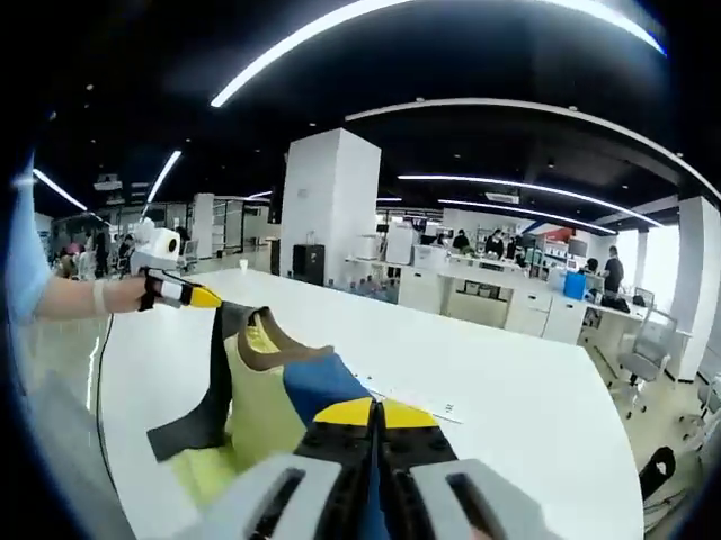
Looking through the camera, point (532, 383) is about 497 mm away.
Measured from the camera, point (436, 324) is 910 mm away.
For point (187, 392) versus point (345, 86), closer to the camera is point (187, 392).
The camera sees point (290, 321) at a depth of 823 mm.
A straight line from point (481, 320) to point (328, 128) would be 3516 mm long.
